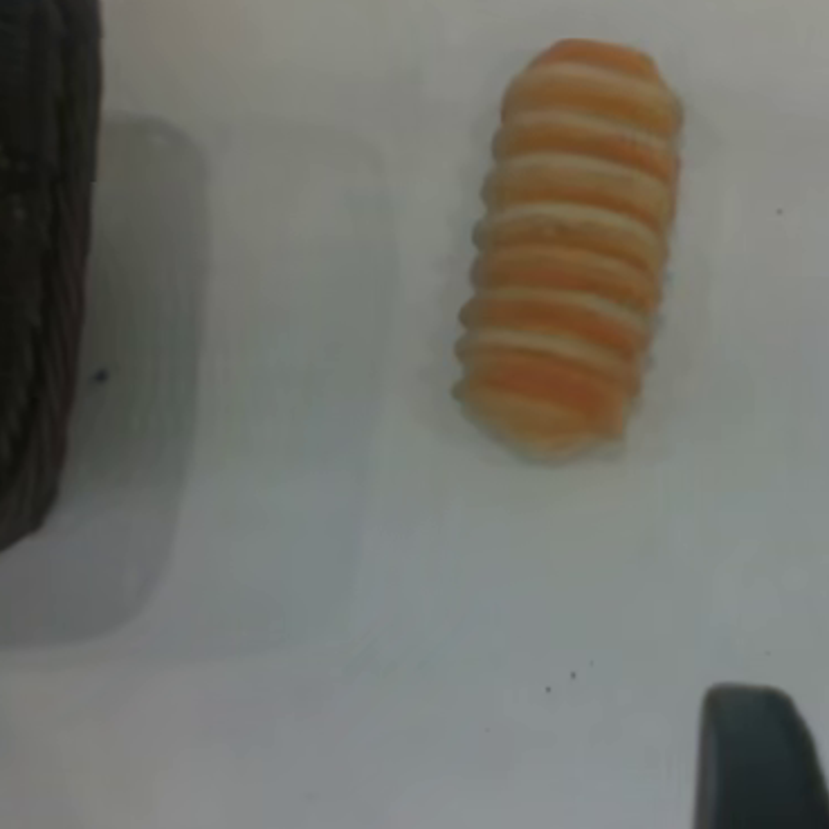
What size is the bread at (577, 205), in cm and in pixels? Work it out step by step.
Physical size ≈ 14.4 cm
Edges: (536, 457), (605, 42)
Apparent size = sqrt((605 - 536)^2 + (457 - 42)^2) = 421 px
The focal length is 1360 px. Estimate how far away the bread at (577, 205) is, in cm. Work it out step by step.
Depth = focal length * physical size / apparent size = 1360 * 14.4 / 421 = 46.5 cm
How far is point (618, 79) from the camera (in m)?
0.452
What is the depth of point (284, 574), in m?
0.439
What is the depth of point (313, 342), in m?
0.469
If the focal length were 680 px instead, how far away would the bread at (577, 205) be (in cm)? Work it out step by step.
Depth = focal length * physical size / apparent size = 680 * 14.4 / 421 = 23.3 cm
